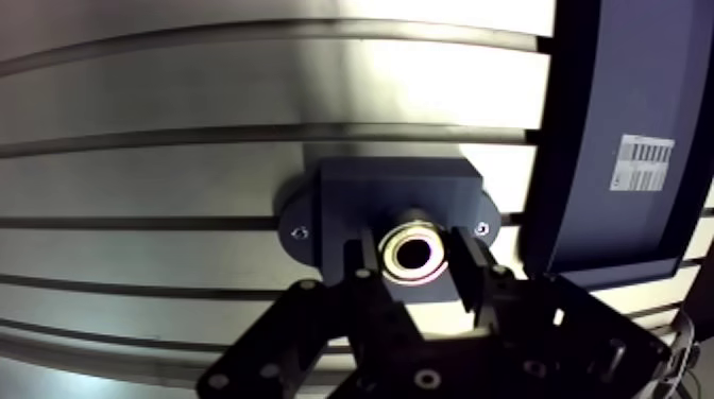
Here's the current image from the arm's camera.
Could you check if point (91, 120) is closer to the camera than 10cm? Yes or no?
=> No.
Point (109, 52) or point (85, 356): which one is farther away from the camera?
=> Point (85, 356).
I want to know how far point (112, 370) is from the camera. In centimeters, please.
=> 25.9cm.
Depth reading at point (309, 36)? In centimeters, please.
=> 17.2cm.
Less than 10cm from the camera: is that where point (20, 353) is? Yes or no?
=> No.
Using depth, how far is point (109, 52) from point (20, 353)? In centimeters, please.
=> 27.7cm.
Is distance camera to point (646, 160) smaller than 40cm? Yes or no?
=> Yes.
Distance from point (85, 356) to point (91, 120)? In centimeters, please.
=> 19.9cm.
